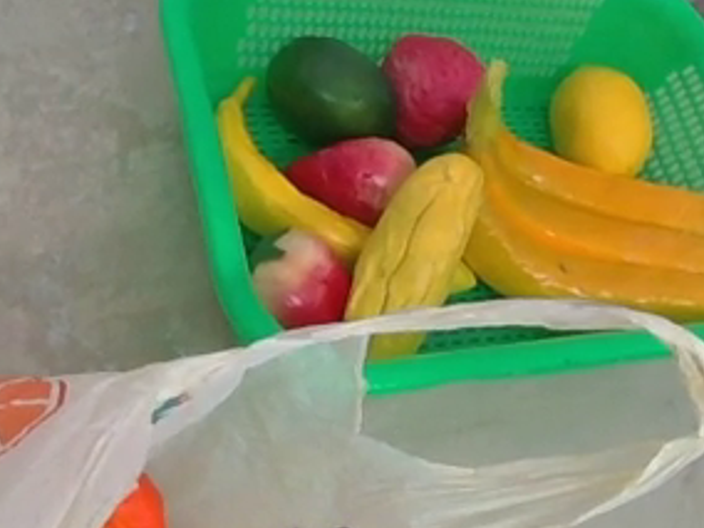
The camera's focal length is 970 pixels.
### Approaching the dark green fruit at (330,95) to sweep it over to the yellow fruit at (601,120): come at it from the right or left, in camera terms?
left

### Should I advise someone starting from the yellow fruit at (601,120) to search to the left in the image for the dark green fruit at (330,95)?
yes

